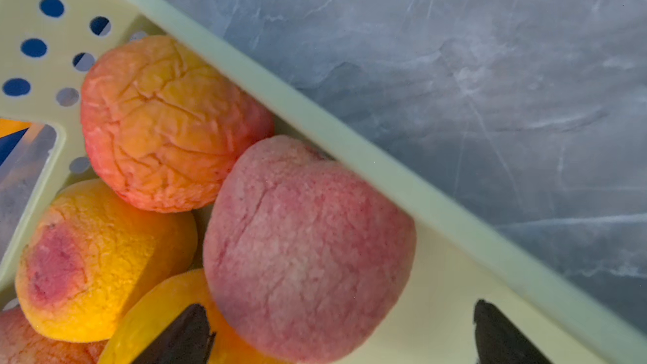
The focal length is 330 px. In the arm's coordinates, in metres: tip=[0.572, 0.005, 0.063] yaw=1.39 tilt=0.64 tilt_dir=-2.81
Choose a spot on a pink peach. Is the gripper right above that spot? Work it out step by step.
Pink peach: pixel (308, 250)
Where the gripper would land: (341, 322)
Error right in the image ~ -0.005 m
Error up in the image ~ 0.022 m
Image right, in the arm's axes = (cos(yaw), sin(yaw)) = (cos(1.39), sin(1.39)) = (0.180, 0.984)
Image up, in the arm's axes = (-sin(yaw), cos(yaw)) = (-0.984, 0.180)
Move = error right * image right + error up * image up = -0.005 * (0.180, 0.984) + 0.022 * (-0.984, 0.180) = (-0.023, -0.001) m
Goal = tip + move = (0.572, 0.005) + (-0.023, -0.001) = (0.549, 0.004) m
Distance to move = sqrt((-0.023)**2 + (-0.001)**2) = 0.023 m
Lined up (within 0.02 m)? 0.023 >= 0.02, so no
